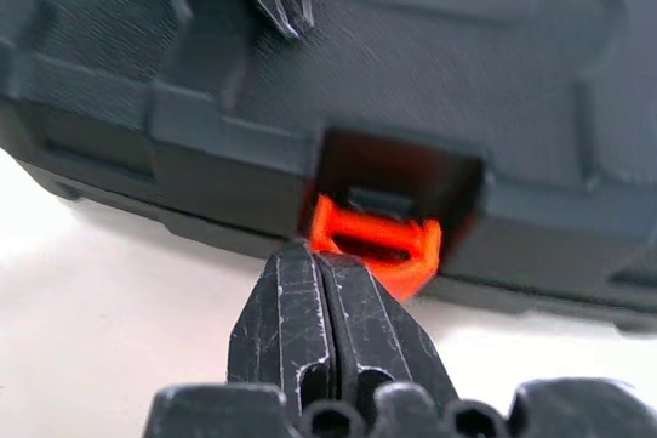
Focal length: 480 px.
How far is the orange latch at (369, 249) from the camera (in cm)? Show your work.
Real span ≈ 3.0 cm
Opposite edges: (310, 236), (438, 265)
Span in pixels = √((438 - 310)² + (265 - 236)²) = 131 px
Distance from the camera = focal length · real span / span in pixels = 480 · 3.0 / 131 = 11.0 cm
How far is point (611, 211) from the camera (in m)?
0.10
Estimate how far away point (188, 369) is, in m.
0.15
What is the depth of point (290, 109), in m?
0.10
